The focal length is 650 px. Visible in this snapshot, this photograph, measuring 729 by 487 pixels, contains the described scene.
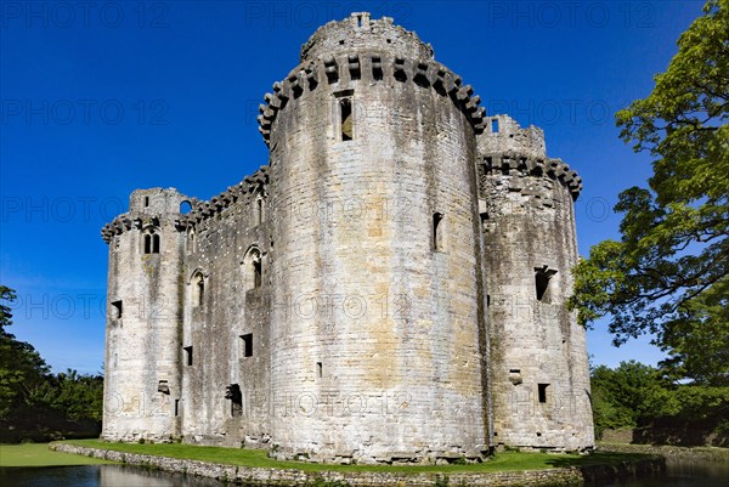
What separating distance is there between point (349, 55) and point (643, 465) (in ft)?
55.0

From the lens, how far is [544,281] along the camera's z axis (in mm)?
26094

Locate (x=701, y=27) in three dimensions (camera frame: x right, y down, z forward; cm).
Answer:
(707, -453, 1371)

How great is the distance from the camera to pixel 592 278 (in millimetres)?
16484

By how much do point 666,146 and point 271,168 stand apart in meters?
13.2

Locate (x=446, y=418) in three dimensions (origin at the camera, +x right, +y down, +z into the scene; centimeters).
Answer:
(233, 497, 1856)

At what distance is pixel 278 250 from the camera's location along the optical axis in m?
21.4

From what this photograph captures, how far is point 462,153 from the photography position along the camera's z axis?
71.4ft

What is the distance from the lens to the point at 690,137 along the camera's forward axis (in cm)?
1520

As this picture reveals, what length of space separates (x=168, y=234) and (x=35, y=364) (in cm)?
1947

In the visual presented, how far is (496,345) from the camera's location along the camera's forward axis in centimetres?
2447

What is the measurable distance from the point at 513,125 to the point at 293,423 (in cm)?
1566

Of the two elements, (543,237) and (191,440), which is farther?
(191,440)

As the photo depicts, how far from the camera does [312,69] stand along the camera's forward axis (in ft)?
69.4

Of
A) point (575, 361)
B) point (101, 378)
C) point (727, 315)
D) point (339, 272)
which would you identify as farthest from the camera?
point (101, 378)

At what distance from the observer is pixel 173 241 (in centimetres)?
3512

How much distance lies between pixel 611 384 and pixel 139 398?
30.9 m

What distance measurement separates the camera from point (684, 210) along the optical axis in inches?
553

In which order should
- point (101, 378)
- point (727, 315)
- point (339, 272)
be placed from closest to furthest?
1. point (727, 315)
2. point (339, 272)
3. point (101, 378)

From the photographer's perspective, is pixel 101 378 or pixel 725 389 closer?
pixel 725 389

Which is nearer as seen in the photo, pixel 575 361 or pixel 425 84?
pixel 425 84

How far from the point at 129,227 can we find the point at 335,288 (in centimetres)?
2056

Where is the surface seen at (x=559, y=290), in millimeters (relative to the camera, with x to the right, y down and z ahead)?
(7658, 1861, 25688)
